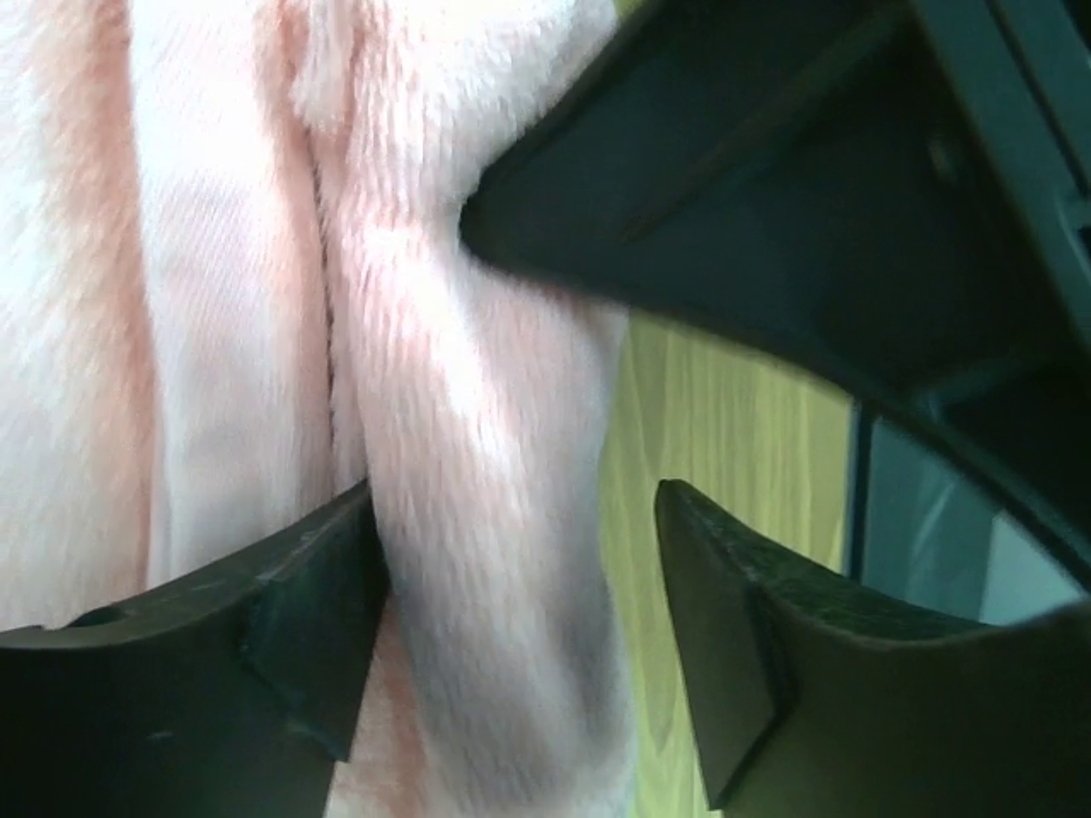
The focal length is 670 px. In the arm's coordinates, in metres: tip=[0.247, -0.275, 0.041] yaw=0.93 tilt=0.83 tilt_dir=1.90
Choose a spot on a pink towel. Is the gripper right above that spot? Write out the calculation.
Pink towel: pixel (236, 178)
Going straight down, the gripper lands at: (524, 491)
Gap right in the image ≈ -0.050 m
Gap up in the image ≈ 0.067 m
Image right, in the arm's axes = (cos(yaw), sin(yaw)) = (cos(0.93), sin(0.93)) = (0.598, 0.802)
Image up, in the arm's axes = (-sin(yaw), cos(yaw)) = (-0.802, 0.598)
Move = gap right × image right + gap up × image up = -0.050 × (0.598, 0.802) + 0.067 × (-0.802, 0.598) = (-0.084, 0.000) m
New position = tip + move = (0.247, -0.275) + (-0.084, 0.000) = (0.163, -0.275) m
Distance to move = √((-0.084)² + 0.000²) = 0.084 m
Lined up (within 0.02 m)? 0.084 ≥ 0.02, so no
